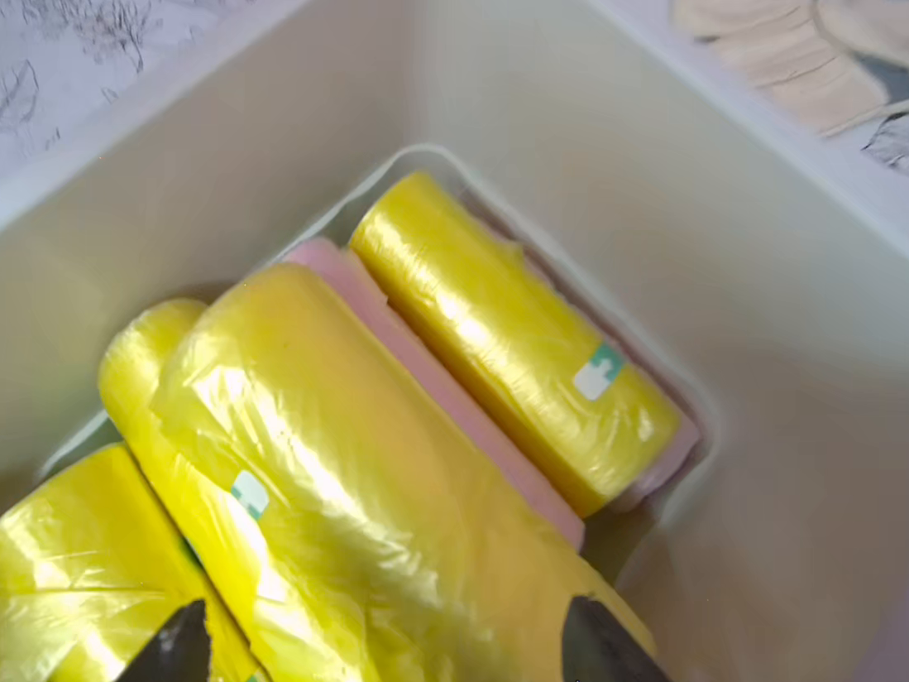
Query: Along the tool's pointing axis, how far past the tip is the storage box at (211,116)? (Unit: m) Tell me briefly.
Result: Approx. 0.097 m.
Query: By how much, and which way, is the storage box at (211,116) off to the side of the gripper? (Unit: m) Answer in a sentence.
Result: My estimate is 0.050 m to the left.
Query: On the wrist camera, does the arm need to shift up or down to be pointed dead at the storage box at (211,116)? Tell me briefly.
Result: Up, toward the storage box at (211,116).
